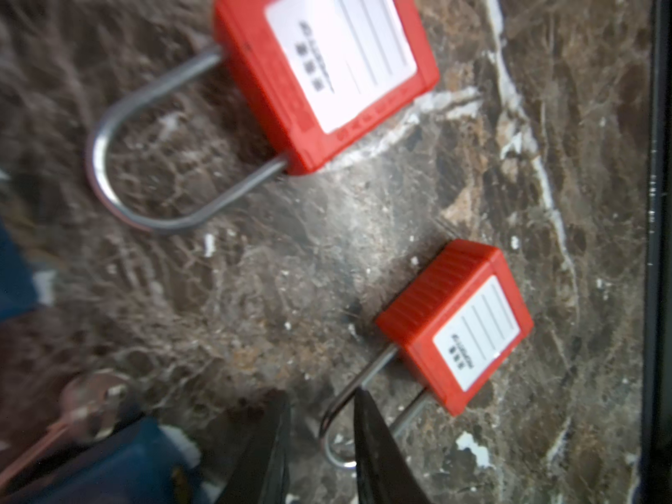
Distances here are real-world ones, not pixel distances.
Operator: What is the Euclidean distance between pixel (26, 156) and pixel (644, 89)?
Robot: About 9.6 in.
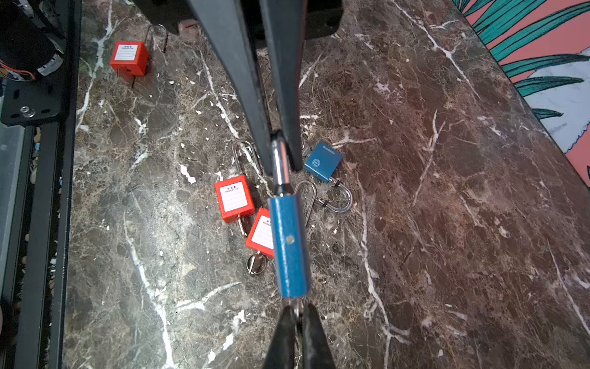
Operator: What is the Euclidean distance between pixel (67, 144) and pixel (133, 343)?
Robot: About 10.2 in.
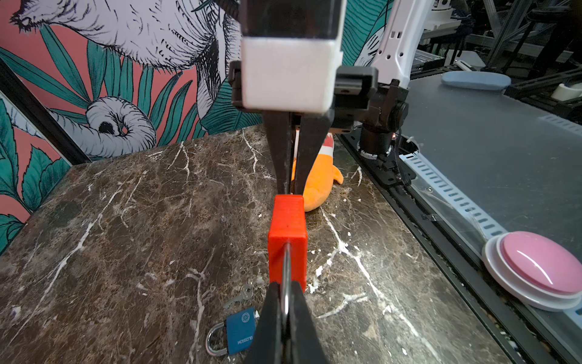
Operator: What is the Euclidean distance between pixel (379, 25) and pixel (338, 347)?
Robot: About 29.9 in.
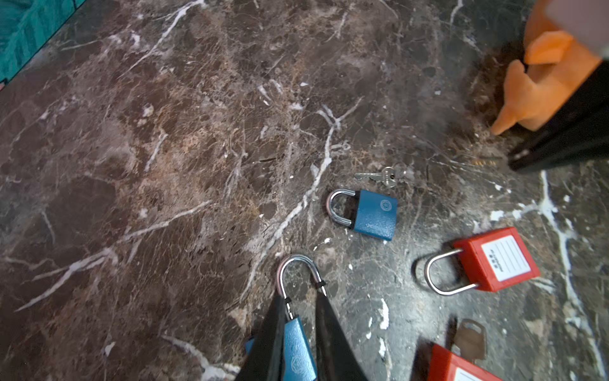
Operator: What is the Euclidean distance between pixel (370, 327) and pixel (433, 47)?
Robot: About 12.3 in.
